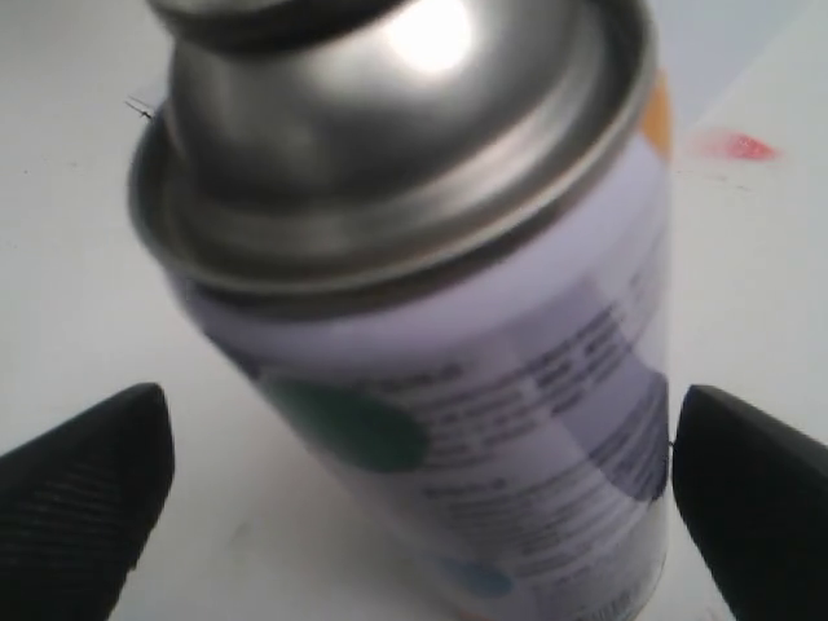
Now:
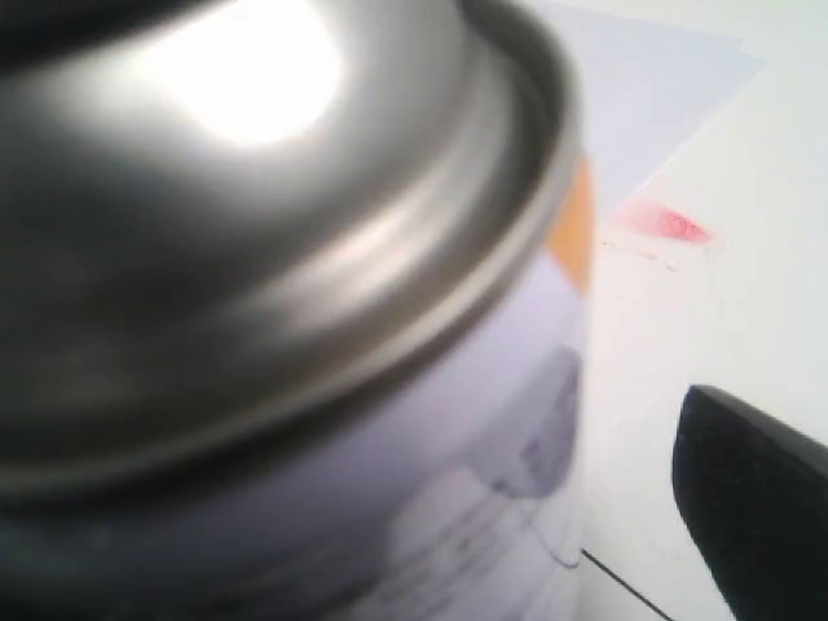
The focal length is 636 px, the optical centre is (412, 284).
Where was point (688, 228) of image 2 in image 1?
[757, 148]
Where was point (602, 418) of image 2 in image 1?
[681, 323]
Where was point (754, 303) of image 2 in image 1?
[823, 212]
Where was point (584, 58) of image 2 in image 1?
out of view
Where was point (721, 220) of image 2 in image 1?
[788, 138]
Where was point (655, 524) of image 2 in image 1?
hidden
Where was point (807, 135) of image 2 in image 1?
out of view
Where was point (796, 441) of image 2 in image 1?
on the gripper
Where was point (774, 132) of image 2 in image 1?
out of view
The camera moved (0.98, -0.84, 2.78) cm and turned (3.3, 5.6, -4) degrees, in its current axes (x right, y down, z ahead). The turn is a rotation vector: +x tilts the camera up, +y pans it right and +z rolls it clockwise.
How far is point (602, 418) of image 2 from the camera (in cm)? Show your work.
Same point in image 1: (681, 323)
Lens distortion: small
With the camera's turn undone = (681, 323) rotated by (-3.3, -5.6, 4) degrees = (607, 374)
Parallax in y = 374 − 418 = -44 px
Pixels from centre = 374 − 284 = 90 px
Depth = (focal length × move down − pixels from centre × move ahead) / parallax = (636 × (-0.84) − 90 × 2.78) / (-44) = (-534.24 − 250.2) / (-44) = -784.44 / (-44) = 17.8 cm
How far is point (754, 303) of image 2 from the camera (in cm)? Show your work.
Same point in image 1: (823, 212)
Lens distortion: small
With the camera's turn undone = (823, 212) rotated by (-3.3, -5.6, 4) degrees = (741, 277)
Parallax in y = 277 − 303 = -26 px
Pixels from centre = 277 − 284 = -7 px
Depth = (focal length × move down − pixels from centre × move ahead) / parallax = (636 × (-0.84) − (-7) × 2.78) / (-26) = (-534.24 − (-19.46)) / (-26) = -514.78 / (-26) = 19.8 cm
